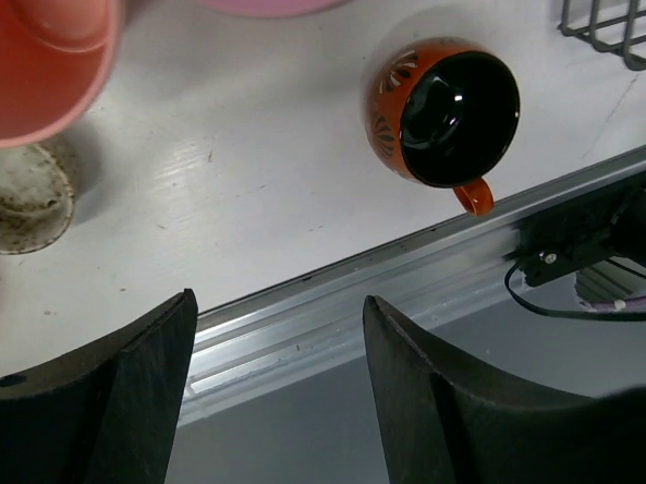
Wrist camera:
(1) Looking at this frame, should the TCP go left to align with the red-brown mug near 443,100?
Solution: Nope.
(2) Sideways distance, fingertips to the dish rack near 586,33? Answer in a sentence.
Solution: Centering the tool tip on the dish rack near 586,33 calls for a sideways translation of 19.0 centimeters to the right.
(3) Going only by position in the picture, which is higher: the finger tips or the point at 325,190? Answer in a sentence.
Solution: In the picture, the point at 325,190 appears higher than the finger tips.
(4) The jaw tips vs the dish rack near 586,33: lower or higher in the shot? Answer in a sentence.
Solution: The jaw tips are lower in the shot.
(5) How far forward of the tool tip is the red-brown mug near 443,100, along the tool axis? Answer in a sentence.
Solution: The fingertips would come level with the red-brown mug near 443,100 after a forward move of 15.7 centimeters.
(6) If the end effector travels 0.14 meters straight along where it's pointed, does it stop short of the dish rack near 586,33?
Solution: Yep.
